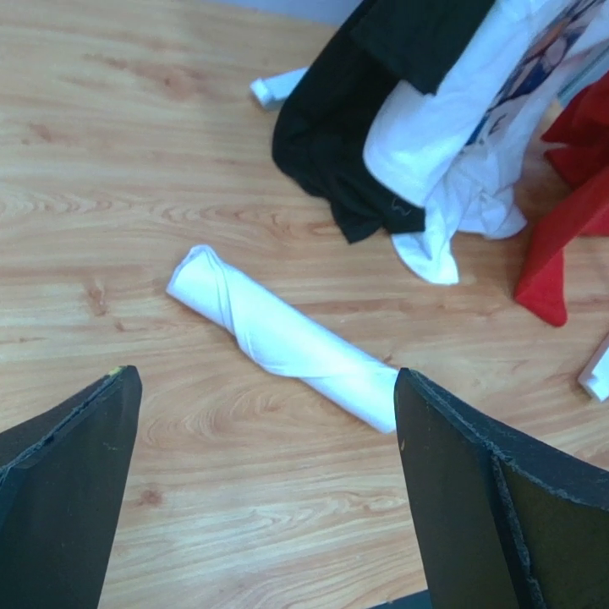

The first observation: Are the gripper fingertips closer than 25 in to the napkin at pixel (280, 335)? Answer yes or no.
Yes
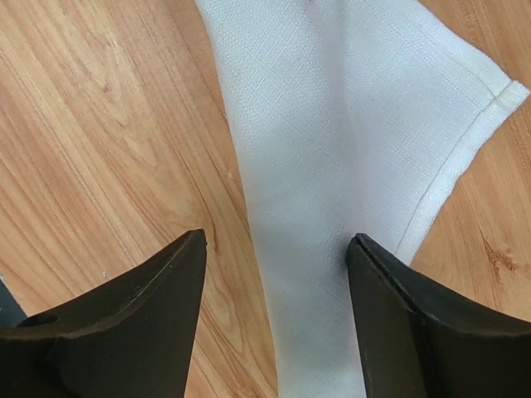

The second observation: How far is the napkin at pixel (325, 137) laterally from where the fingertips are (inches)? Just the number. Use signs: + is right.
0.8
